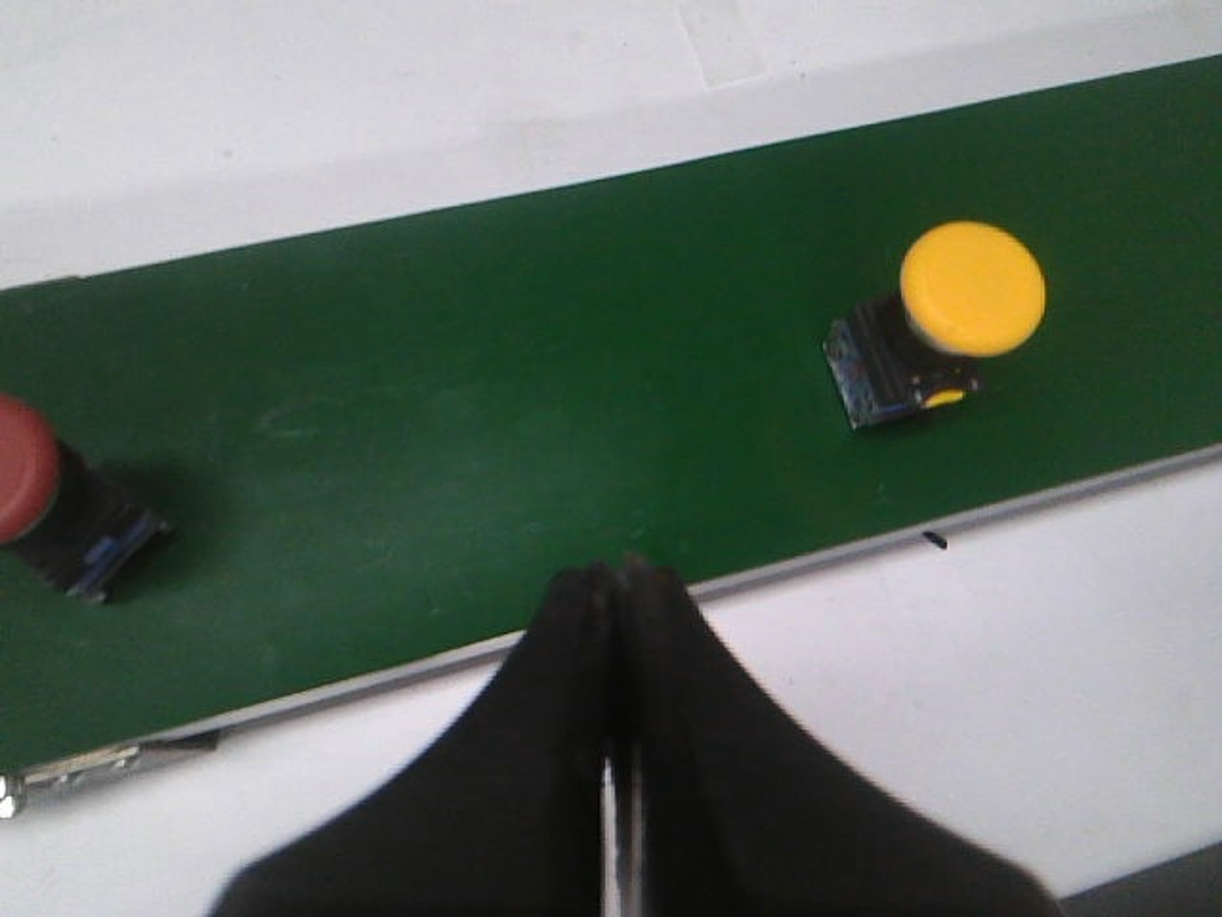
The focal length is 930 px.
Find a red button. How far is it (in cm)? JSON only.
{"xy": [27, 438], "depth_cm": 22.4}
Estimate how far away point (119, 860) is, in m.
0.310
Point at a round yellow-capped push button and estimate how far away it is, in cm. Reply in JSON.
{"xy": [974, 295], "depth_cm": 24.9}
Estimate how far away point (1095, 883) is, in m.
0.337
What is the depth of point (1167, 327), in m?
0.332
